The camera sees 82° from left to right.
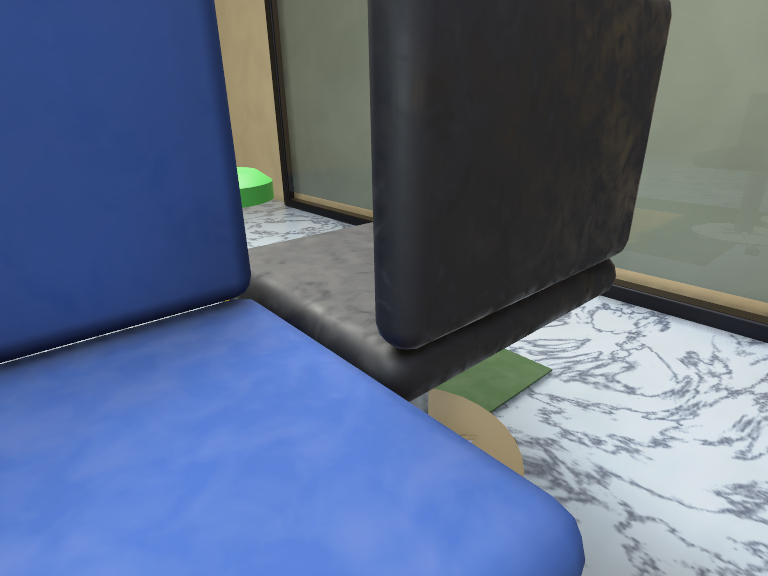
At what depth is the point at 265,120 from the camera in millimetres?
3494

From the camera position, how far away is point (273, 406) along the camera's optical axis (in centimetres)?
35.2

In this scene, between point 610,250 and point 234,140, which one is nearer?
point 610,250

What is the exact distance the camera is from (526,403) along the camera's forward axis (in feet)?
3.60

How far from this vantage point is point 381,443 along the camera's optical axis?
311mm

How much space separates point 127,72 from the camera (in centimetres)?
40.4

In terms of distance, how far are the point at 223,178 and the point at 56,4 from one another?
0.623 ft

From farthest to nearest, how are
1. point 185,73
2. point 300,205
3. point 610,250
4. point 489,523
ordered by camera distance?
point 300,205 > point 610,250 > point 185,73 > point 489,523

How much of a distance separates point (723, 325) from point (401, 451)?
154.9cm

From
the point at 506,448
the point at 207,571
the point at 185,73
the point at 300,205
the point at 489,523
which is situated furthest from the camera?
the point at 300,205

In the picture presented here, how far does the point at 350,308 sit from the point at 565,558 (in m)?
0.34

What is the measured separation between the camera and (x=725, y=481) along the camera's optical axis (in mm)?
860

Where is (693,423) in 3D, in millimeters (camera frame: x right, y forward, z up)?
(707, 1018, -310)

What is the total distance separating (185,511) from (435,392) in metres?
0.83

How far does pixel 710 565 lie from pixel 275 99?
3.30m

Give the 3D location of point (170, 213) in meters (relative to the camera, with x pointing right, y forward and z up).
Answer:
(-0.221, 0.460, 0.077)

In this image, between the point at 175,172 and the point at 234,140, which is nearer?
the point at 175,172

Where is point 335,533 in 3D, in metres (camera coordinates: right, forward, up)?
(-0.027, 0.245, -0.135)

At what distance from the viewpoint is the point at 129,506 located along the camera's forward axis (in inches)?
10.42

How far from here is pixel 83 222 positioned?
41.3cm

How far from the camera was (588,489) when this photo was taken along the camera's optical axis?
0.85 m

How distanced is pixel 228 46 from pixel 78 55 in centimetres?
386.1

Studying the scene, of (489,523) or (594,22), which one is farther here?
(594,22)
